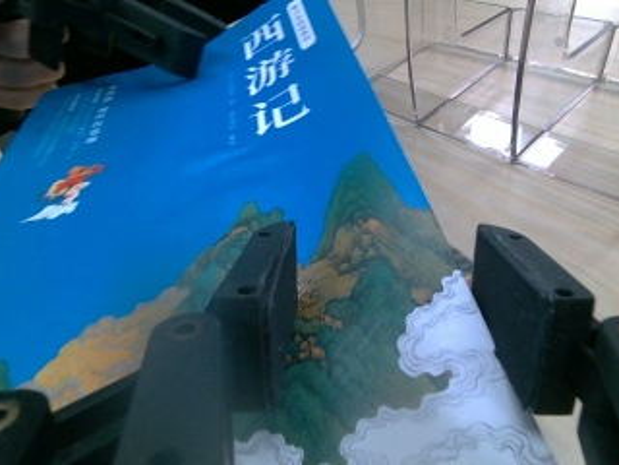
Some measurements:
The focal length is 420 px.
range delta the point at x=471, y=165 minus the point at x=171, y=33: 6.4 cm
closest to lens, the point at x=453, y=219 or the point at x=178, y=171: the point at x=178, y=171
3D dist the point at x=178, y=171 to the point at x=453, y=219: 15.8 cm
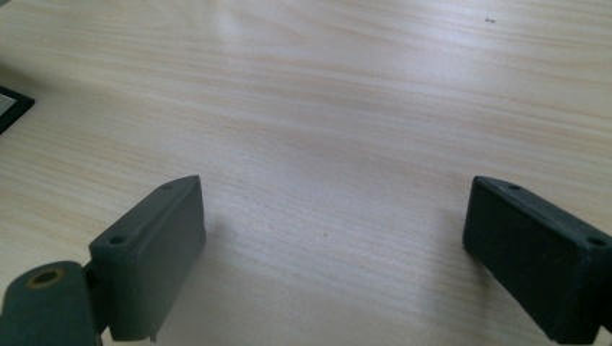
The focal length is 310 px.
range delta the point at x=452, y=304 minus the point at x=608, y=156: -2.4 cm
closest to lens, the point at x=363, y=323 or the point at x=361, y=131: the point at x=363, y=323
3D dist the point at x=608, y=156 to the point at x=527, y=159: 3.0 cm
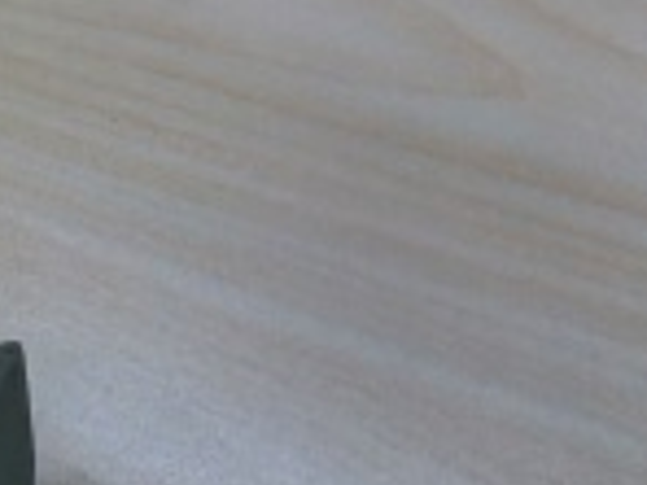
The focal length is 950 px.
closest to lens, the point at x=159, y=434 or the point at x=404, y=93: the point at x=159, y=434
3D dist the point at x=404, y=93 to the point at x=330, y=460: 5.6 cm
